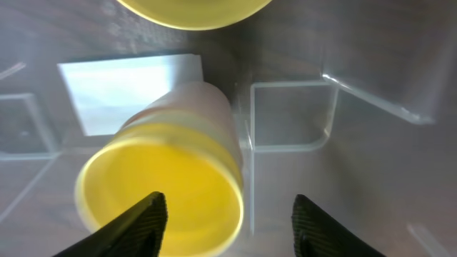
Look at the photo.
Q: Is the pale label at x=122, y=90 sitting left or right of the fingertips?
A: left
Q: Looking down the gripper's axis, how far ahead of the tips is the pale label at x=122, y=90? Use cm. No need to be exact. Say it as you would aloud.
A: thirteen centimetres
